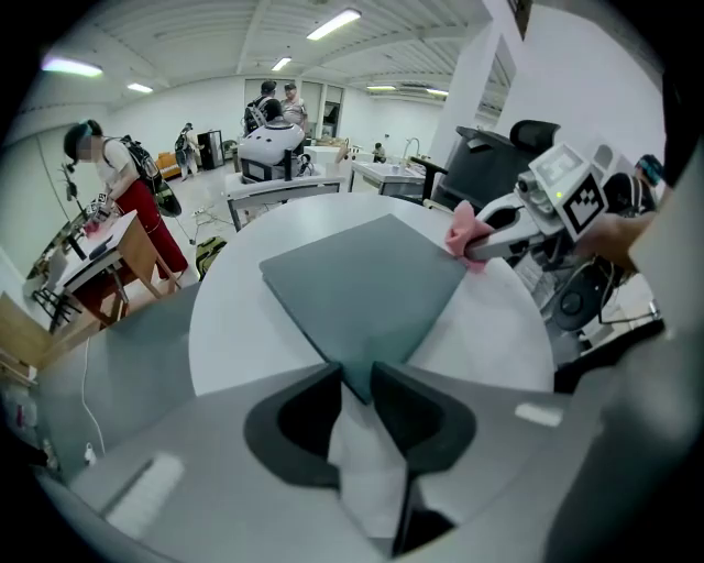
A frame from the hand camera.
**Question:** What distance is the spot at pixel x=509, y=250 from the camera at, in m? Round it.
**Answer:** 0.15 m

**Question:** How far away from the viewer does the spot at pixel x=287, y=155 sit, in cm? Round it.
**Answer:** 74 cm

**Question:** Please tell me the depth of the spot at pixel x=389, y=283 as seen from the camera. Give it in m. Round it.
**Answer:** 0.17 m

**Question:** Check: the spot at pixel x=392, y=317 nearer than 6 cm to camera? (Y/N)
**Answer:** N

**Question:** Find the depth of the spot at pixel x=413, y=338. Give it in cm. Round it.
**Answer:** 14 cm

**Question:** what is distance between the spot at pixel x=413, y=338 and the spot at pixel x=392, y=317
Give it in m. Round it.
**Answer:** 0.03 m

